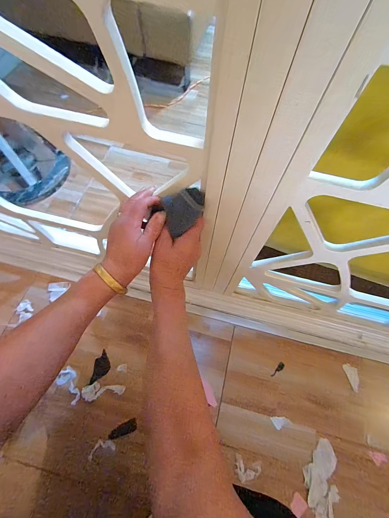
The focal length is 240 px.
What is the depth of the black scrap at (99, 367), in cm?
62.8
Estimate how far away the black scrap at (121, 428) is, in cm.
58.1
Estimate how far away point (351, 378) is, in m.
0.637
